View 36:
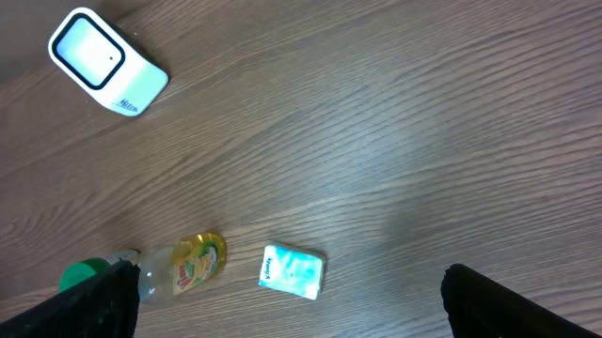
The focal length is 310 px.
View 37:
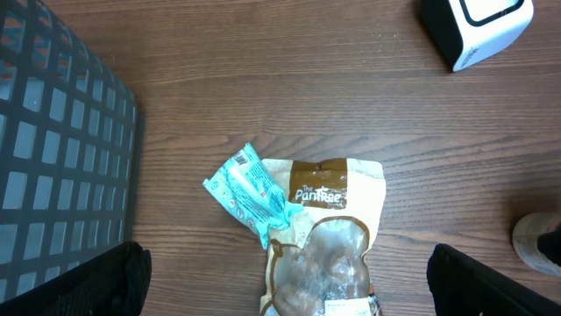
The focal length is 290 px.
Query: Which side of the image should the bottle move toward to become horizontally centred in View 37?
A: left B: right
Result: A
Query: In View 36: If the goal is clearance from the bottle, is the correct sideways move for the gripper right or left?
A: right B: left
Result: A
